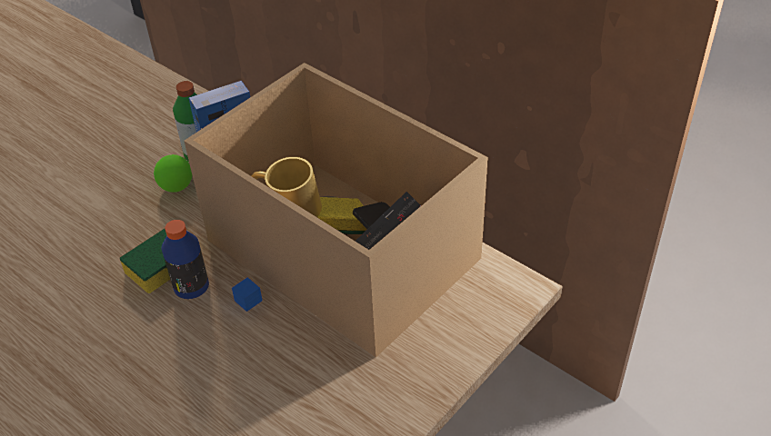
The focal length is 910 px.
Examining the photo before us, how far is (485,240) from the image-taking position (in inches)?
83.45

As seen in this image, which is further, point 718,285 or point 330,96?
point 718,285

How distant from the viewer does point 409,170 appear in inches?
58.12

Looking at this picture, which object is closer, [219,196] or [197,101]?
[219,196]

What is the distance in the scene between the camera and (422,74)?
1.935 meters

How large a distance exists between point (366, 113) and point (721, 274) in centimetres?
135.7

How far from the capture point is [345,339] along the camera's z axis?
54.62 inches

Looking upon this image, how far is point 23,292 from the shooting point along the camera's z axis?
1475 mm

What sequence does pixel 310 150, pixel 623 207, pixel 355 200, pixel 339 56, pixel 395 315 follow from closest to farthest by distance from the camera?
pixel 395 315, pixel 355 200, pixel 310 150, pixel 623 207, pixel 339 56

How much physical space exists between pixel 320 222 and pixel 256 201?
0.436 ft

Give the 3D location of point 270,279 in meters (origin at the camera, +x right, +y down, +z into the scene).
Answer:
(-0.184, 0.098, 1.461)

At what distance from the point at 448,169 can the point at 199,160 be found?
381mm

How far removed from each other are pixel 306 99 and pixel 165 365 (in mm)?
506

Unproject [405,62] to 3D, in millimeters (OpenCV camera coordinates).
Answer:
(44, -333, 1948)

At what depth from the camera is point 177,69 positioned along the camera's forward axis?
2.632 metres

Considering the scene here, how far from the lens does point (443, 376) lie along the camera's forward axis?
1.334m

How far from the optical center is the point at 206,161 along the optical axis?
137.6cm
